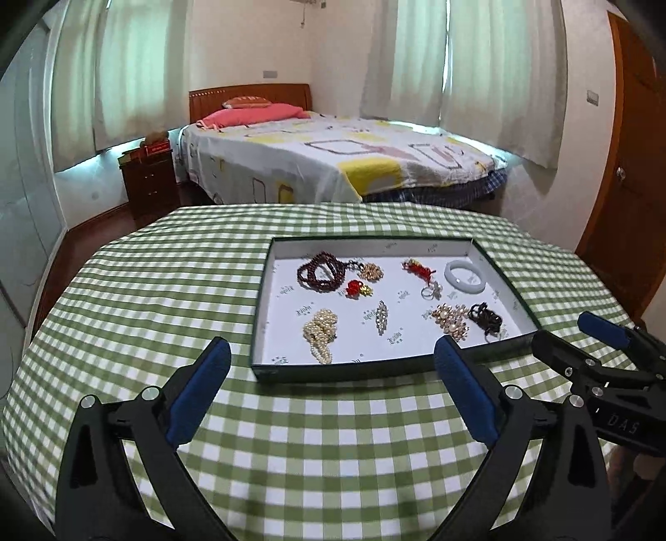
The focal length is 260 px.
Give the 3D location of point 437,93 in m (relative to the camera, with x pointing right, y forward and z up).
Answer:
(0.752, 1.425, 1.273)

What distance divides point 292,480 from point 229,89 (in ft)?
8.815

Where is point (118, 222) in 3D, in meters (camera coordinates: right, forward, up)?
(-1.813, 1.581, 0.398)

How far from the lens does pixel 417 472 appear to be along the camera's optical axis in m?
0.150

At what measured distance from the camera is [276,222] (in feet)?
1.535

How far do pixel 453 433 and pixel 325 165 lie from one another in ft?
1.938

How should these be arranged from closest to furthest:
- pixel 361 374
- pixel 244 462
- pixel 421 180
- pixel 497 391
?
pixel 497 391, pixel 244 462, pixel 361 374, pixel 421 180

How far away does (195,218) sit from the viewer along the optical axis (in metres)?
0.515

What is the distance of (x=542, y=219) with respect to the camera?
1.266 m

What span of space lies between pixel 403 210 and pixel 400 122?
157.5cm

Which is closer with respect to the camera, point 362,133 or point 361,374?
point 361,374

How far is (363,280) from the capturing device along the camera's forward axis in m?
0.343

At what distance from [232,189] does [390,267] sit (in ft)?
3.112

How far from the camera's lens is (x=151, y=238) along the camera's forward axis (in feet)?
1.381

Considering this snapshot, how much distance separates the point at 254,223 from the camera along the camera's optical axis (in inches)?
18.12

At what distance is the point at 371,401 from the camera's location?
0.209m

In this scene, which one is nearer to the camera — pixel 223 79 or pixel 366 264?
pixel 366 264

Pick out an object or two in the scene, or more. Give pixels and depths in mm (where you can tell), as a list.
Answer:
- pearl strand (321, 333)
- green checked tablecloth (167, 291): 305 mm
- shallow green-rimmed white tray (518, 298): 277 mm
- white jade bangle (464, 277)
